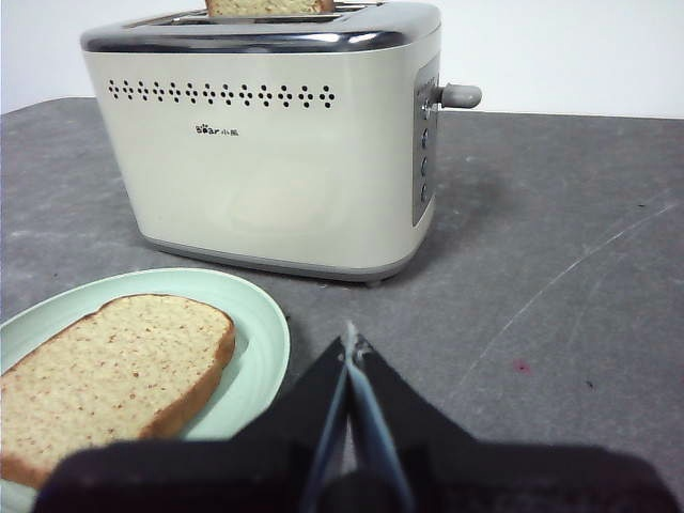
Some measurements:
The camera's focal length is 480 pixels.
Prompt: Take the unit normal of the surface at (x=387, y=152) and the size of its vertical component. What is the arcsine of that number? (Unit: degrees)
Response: 1

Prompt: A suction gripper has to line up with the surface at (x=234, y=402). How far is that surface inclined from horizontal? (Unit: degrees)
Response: 2

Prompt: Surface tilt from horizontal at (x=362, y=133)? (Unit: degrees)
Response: 90

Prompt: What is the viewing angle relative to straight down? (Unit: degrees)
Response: 58

